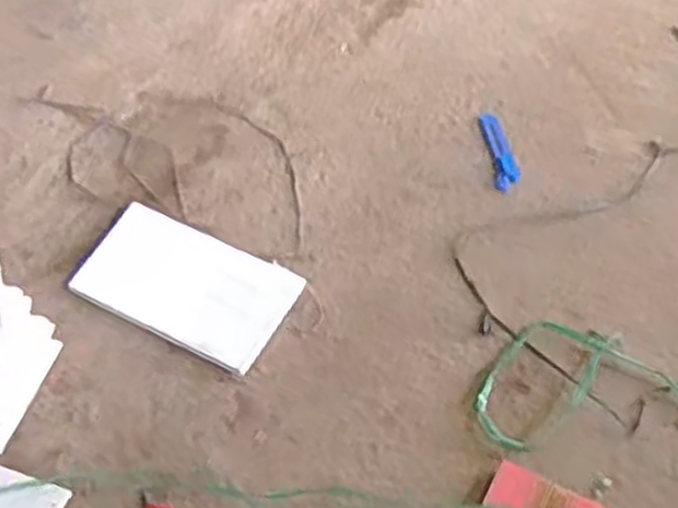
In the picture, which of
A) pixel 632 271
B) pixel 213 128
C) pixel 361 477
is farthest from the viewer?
pixel 213 128

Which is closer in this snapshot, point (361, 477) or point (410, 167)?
point (361, 477)

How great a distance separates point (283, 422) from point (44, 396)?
0.826ft

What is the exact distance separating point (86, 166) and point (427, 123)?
17.76 inches

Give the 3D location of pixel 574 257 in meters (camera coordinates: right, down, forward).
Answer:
(0.289, 0.004, 1.027)

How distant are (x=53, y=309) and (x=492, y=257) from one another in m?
0.516

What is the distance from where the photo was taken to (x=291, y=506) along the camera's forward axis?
82.5 cm

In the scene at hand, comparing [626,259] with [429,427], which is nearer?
[429,427]

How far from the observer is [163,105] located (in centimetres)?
113.9

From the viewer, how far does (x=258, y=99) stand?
1.164 m

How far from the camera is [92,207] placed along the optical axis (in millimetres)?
1034

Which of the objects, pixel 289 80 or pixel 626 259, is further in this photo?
pixel 289 80

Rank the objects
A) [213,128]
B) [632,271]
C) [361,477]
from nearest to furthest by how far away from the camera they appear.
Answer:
1. [361,477]
2. [632,271]
3. [213,128]

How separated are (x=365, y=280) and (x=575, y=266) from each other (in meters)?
0.257

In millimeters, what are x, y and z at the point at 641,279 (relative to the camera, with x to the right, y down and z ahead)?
(366, 31, 1013)

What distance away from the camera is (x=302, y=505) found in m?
0.826

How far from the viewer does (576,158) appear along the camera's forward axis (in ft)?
3.652

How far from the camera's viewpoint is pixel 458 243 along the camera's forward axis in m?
1.039

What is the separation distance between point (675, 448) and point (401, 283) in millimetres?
353

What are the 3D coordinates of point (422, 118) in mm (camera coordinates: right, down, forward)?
(114, -184, 1152)

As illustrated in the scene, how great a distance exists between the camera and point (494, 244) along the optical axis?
3.410 ft

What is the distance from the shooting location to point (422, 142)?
1.131 meters

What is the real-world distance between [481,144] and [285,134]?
0.262 meters
